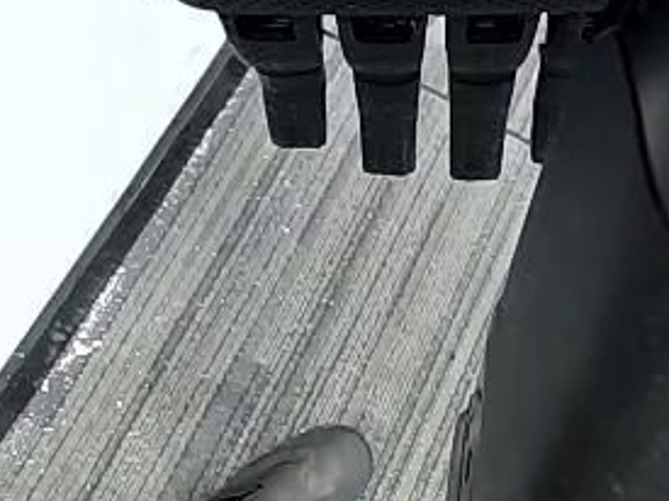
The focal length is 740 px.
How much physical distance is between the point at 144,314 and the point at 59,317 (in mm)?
92

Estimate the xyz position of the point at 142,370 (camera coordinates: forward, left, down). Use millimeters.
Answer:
(619, 147, 91)

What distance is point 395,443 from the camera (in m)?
0.631

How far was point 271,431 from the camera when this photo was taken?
2.048 feet

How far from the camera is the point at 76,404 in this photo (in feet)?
2.004

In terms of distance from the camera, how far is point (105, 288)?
0.598 meters

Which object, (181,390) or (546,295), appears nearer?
(546,295)

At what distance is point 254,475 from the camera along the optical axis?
0.609 meters

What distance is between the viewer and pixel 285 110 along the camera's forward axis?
154mm

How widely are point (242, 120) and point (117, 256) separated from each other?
166mm

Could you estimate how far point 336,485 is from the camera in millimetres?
610

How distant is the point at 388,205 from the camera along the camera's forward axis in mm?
650

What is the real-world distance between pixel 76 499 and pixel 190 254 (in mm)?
195

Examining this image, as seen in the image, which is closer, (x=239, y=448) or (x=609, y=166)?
(x=609, y=166)

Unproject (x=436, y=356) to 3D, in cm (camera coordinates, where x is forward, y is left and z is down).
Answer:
(64.0, -8.9, 8.9)

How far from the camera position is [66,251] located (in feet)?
1.735

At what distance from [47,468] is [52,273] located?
0.545 ft

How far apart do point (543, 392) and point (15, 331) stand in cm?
51.3

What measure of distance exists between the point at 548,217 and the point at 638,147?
1.5 centimetres

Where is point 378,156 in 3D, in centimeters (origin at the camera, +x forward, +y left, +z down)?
(18.3, -1.1, -2.3)

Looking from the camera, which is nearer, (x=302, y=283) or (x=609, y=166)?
(x=609, y=166)
